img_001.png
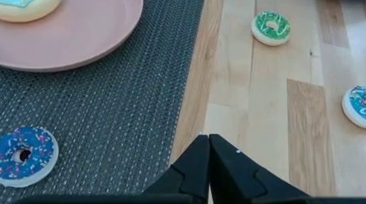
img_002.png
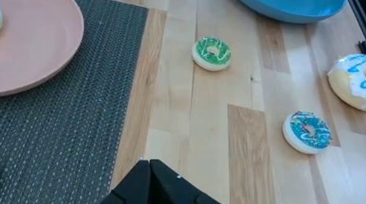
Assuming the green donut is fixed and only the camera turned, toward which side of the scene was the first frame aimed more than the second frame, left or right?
Left

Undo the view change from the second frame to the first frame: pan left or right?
Right

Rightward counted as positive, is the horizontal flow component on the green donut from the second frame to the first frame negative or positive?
Positive

